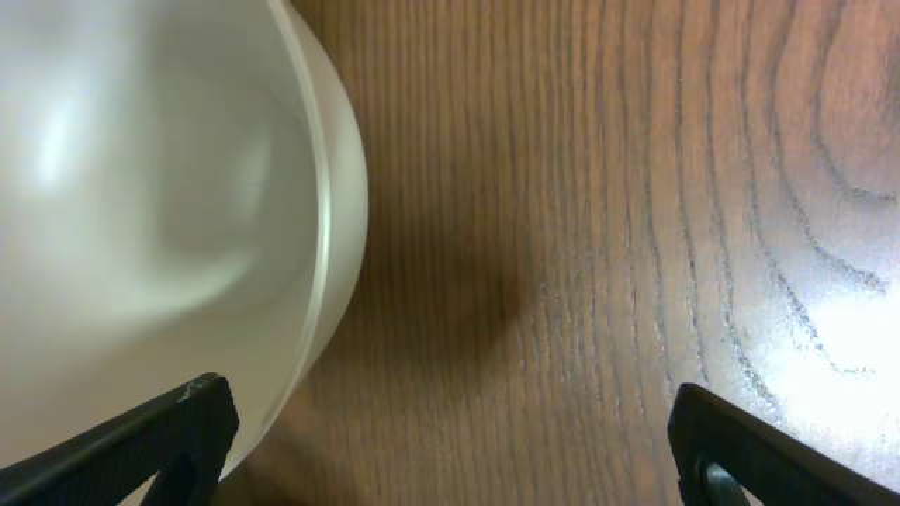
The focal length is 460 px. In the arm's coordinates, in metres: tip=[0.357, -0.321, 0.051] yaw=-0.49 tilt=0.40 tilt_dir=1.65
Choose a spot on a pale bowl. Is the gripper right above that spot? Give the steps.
Pale bowl: at (141, 211)
Going straight down, the gripper lands at: (485, 338)
Error right in the picture ≈ -0.136 m
Error up in the picture ≈ 0.042 m
Picture right, in the arm's axes = (cos(yaw), sin(yaw)) = (cos(-0.49), sin(-0.49)) = (0.882, -0.471)
Picture up, in the arm's axes = (-sin(yaw), cos(yaw)) = (0.471, 0.882)
Move = error right · picture right + error up · picture up = -0.136 · (0.882, -0.471) + 0.042 · (0.471, 0.882) = (-0.100, 0.101) m
Target = tip + move = (0.357, -0.321) + (-0.100, 0.101) = (0.257, -0.220) m
Distance to move = √((-0.100)² + 0.101²) = 0.142 m
Lined up (within 0.02 m)? 0.142 ≥ 0.02, so no
